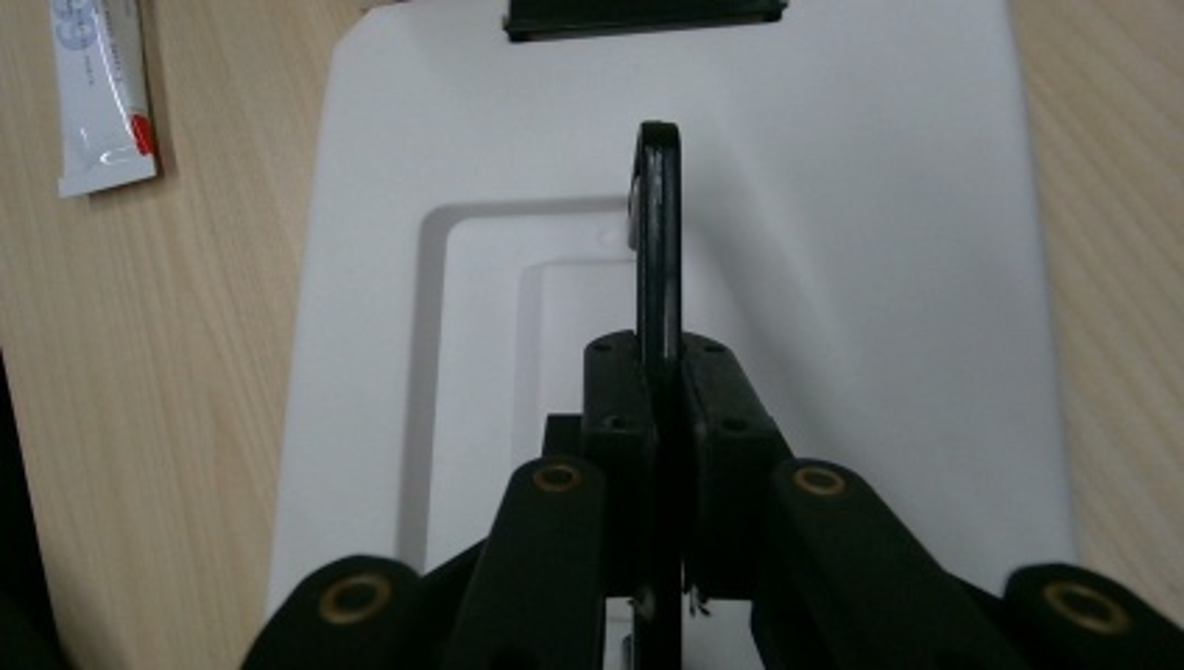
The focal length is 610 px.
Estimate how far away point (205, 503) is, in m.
0.180
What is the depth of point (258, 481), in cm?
17.8
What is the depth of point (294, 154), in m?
0.197
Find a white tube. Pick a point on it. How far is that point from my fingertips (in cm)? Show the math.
Where the fingertips would meet: pixel (639, 370), depth ≈ 11.2 cm
White tube: pixel (110, 152), depth ≈ 19.9 cm
Forward = object depth - fingertip depth = 19.9 - 11.2 = 8.7 cm
Right of the fingertips ≈ -16.8 cm
Down from the fingertips ≈ -6.7 cm
Straight-line distance = sqrt(forward^2 + right^2 + down^2) = sqrt(8.7^2 + (-16.8)^2 + (-6.7)^2) = 20.1 cm
